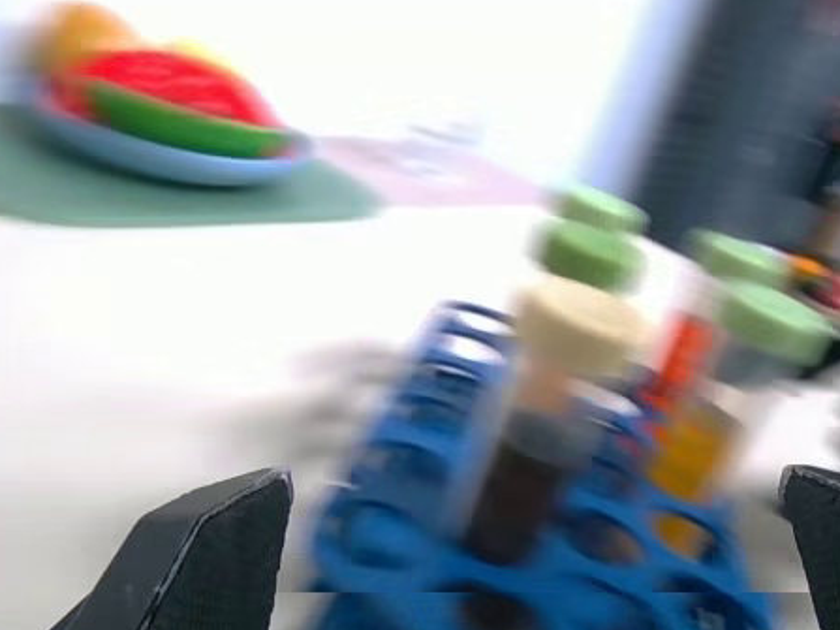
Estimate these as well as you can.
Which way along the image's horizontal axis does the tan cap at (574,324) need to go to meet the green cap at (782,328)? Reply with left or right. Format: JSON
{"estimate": "right"}
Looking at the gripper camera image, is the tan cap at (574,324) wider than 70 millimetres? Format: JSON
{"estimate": false}
